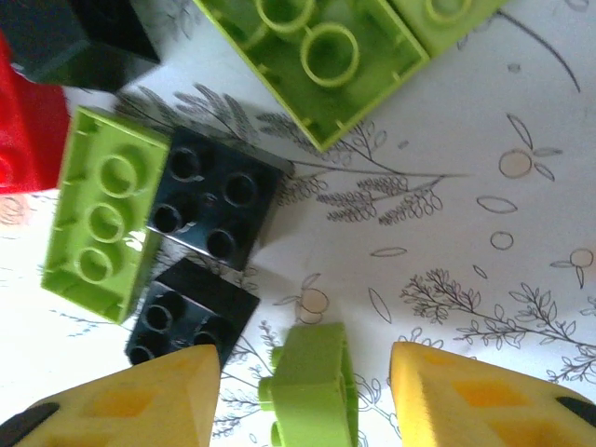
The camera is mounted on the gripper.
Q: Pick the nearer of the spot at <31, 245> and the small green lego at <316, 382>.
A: The small green lego at <316, 382> sits closer.
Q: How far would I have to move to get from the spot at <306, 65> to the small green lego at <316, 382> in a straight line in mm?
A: My estimate is 79 millimeters.
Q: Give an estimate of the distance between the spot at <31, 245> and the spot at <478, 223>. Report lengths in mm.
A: About 156 millimeters apart.
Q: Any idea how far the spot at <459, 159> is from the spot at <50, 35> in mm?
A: Close to 107 millimeters.
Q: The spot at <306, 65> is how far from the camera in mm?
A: Close to 82 millimeters.
